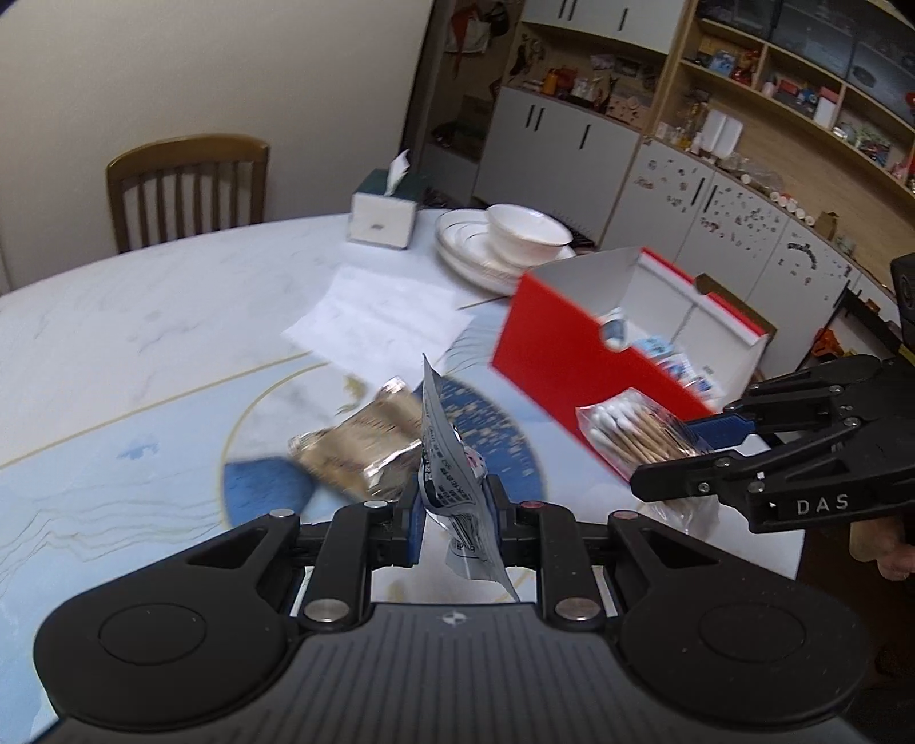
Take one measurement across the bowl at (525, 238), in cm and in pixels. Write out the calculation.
True size ≈ 9.3 cm
Opposite edges: (489, 221), (558, 253)
Size in pixels = sqrt((558 - 489)^2 + (253 - 221)^2) = 76 px
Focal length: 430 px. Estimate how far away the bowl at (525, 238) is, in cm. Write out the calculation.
Depth = focal length * true size / size in pixels = 430 * 9.3 / 76 = 52.6 cm
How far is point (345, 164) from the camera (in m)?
1.215
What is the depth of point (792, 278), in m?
1.387
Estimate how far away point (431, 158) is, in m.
2.867
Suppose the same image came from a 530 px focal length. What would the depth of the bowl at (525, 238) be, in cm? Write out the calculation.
Depth = focal length * true size / size in pixels = 530 * 9.3 / 76 = 64.9 cm
